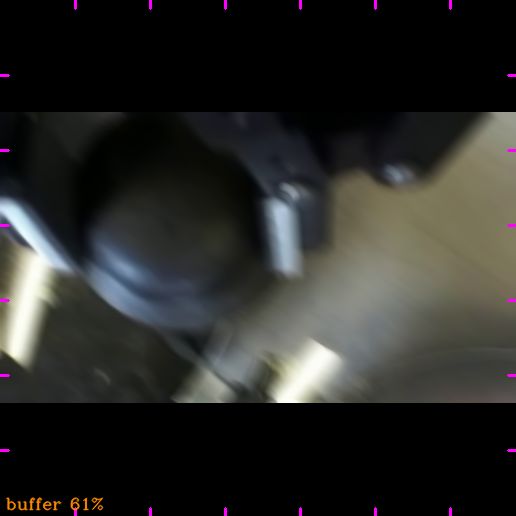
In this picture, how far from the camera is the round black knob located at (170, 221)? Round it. around 0.15 meters
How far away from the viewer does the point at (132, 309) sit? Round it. around 0.17 meters
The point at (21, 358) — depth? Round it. around 0.24 meters
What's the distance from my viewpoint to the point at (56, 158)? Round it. around 0.15 meters
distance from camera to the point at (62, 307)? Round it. around 0.24 meters
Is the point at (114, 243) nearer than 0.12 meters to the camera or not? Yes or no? no
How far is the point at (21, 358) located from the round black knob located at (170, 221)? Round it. around 0.11 meters
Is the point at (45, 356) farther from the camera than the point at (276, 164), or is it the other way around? the point at (45, 356)
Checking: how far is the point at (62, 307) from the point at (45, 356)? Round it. around 0.02 meters
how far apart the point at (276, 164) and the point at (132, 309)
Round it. around 0.07 meters
